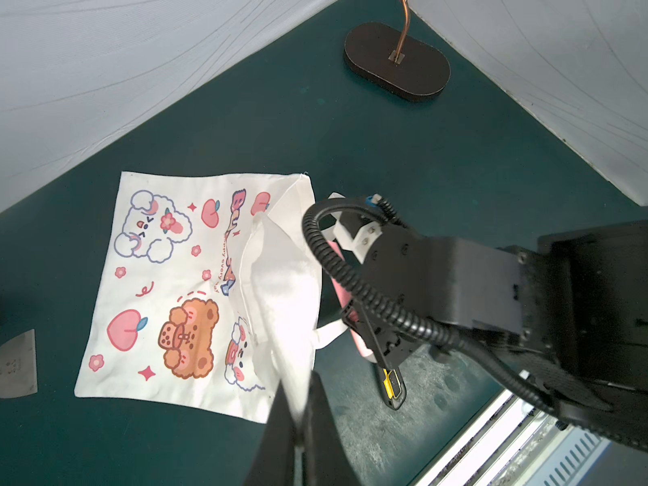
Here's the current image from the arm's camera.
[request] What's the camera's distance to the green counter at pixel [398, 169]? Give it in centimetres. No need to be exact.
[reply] Around 51 centimeters
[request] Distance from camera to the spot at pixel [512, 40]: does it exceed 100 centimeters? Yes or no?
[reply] No
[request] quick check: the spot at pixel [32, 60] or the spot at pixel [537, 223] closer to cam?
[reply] The spot at pixel [32, 60]
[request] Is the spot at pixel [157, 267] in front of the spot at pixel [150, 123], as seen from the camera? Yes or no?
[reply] Yes
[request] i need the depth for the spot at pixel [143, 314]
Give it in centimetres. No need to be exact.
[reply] Around 42 centimeters
